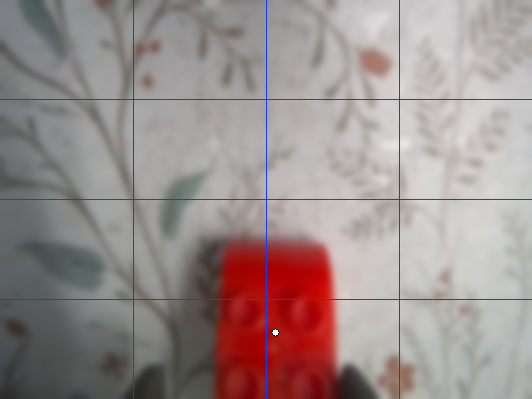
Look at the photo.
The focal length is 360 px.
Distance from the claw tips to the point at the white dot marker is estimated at 0.6 in.
